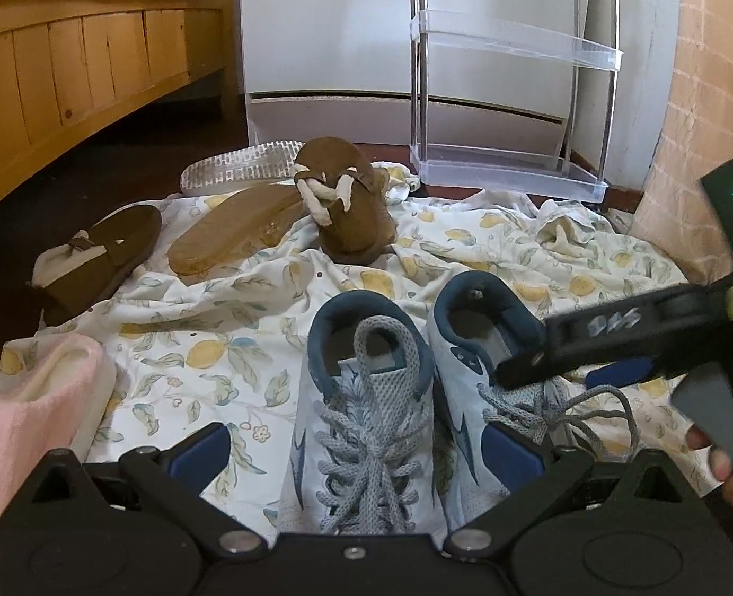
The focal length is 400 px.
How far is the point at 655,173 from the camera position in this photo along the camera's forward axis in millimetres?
445

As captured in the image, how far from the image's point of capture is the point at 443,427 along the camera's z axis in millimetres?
246

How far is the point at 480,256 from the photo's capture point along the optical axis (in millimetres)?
471

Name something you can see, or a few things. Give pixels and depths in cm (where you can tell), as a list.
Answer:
- pink slipper (40, 407): 20.4 cm
- white sole (241, 166): 61.0 cm
- clear shelf rack (511, 168)
- lemon-print sheet (230, 349): 34.8 cm
- upturned tan sole (236, 232): 45.4 cm

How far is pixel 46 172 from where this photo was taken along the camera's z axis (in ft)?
2.561

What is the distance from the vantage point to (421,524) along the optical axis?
0.186 metres

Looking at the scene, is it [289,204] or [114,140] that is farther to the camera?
[114,140]

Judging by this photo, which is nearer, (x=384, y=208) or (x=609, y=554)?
(x=609, y=554)

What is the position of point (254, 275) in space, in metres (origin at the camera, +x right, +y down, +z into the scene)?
(-0.107, -0.022, 0.368)

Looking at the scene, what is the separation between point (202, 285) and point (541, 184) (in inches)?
20.28

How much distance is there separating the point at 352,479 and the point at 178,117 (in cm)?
126.3

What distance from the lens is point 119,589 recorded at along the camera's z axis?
1.46 inches

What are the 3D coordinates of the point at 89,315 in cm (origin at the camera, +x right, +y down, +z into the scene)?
(-28.6, 1.3, 33.8)

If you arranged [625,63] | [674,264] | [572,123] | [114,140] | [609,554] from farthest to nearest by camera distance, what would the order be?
[114,140] → [572,123] → [625,63] → [674,264] → [609,554]

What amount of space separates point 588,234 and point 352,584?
62.5 centimetres

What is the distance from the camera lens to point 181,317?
0.360 m

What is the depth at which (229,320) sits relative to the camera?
37.5 cm

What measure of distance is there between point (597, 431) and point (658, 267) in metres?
0.355
